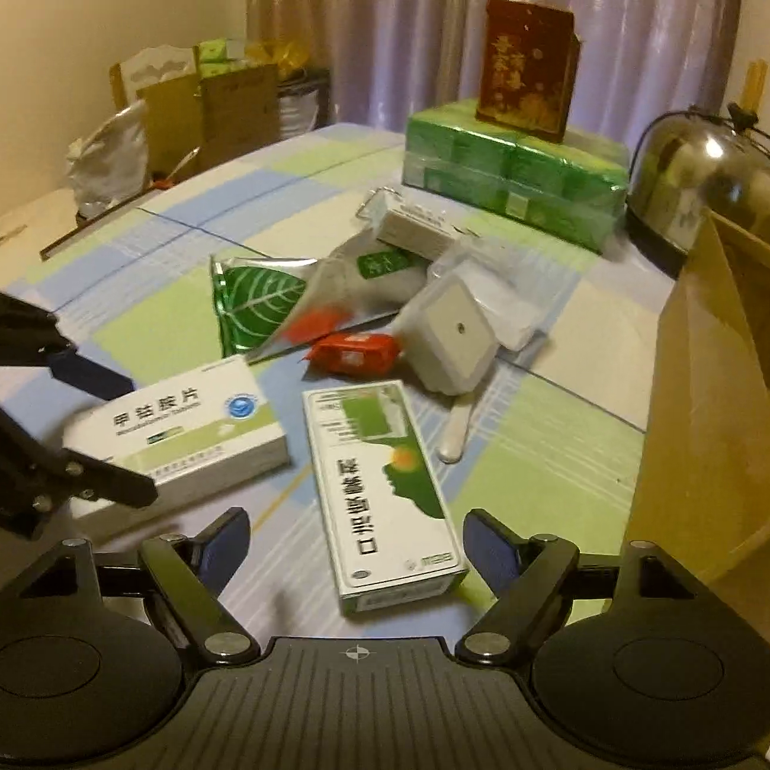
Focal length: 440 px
Edge to edge, the cardboard box @ column 395, row 549 spans two inches.
Weighing the cardboard box @ column 395, row 549 against the kettle for camera distance, the nearer is the cardboard box.
